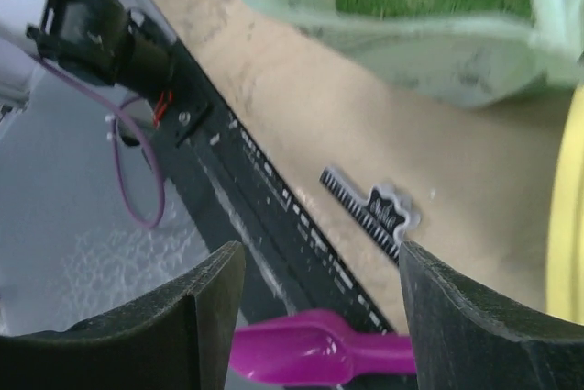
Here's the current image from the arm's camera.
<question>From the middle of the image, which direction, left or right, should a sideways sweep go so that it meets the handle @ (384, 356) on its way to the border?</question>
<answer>right</answer>
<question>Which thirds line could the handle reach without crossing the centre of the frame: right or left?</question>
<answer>right</answer>
